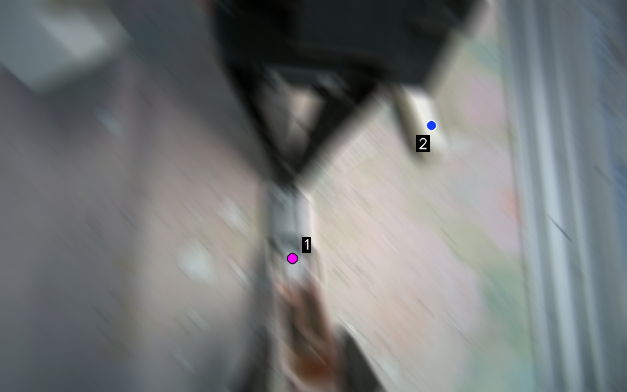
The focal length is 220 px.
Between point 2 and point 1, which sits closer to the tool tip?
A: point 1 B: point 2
A
